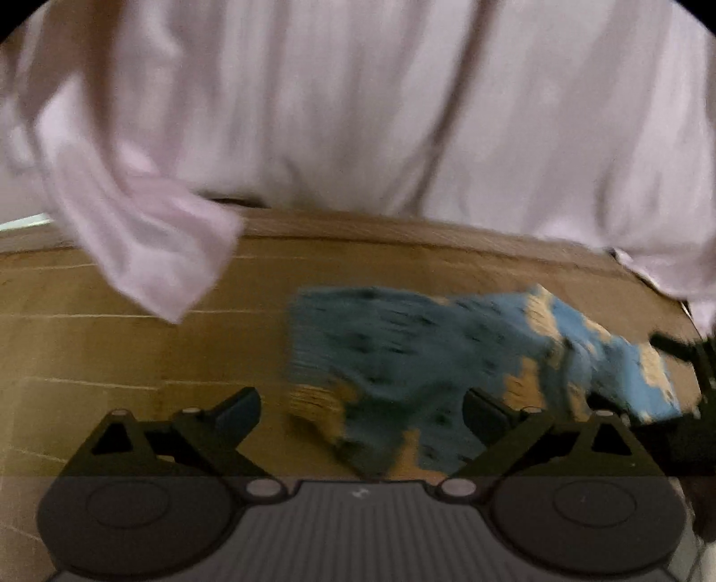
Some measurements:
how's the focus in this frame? soft and blurry
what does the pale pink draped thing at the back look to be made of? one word fabric
Which has the lower depth value, point (388,264) or point (217,91)? Pretty sure it's point (217,91).
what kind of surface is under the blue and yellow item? flat brown surface with pale lines
Depth-wise, which is further back, point (282,327) or point (270,435)? Point (282,327) is deeper.
